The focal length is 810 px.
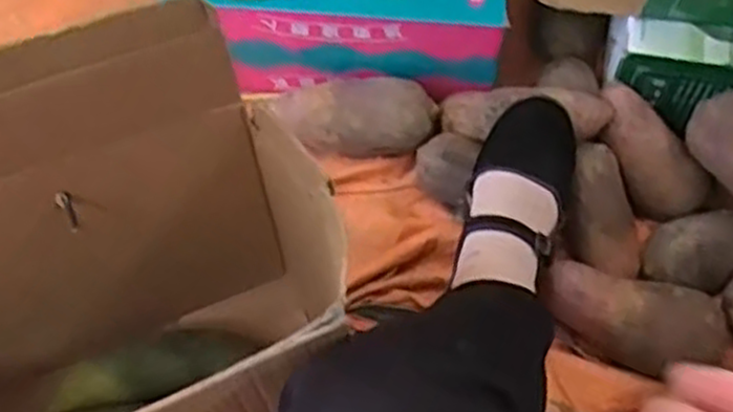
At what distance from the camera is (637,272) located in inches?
30.01

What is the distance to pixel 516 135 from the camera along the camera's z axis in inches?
28.94

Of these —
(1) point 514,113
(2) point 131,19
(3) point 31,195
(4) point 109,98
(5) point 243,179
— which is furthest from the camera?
(1) point 514,113

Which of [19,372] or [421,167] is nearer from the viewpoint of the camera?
[19,372]

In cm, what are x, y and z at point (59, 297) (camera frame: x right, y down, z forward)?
(-21.3, 6.3, 56.1)

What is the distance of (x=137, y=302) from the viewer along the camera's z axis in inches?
24.16

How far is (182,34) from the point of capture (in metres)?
0.378

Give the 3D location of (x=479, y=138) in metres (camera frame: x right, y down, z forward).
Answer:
(0.108, -0.064, 0.774)

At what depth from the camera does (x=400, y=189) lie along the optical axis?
849 mm

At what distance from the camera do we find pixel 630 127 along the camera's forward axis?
0.771 meters

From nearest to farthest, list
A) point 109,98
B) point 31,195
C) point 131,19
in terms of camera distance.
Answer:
point 131,19, point 109,98, point 31,195

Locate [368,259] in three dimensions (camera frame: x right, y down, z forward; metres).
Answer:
(0.002, 0.051, 0.772)

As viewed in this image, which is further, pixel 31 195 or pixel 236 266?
pixel 236 266

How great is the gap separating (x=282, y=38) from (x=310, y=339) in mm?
489

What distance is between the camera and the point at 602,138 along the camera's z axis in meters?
0.779

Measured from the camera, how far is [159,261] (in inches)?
22.85

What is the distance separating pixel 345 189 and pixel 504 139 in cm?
19.0

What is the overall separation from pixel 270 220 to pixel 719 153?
0.422m

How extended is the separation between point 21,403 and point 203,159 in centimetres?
28.3

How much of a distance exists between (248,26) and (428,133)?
0.693 feet

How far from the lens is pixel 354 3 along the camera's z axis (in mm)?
793

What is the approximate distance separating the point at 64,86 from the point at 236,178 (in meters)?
0.151
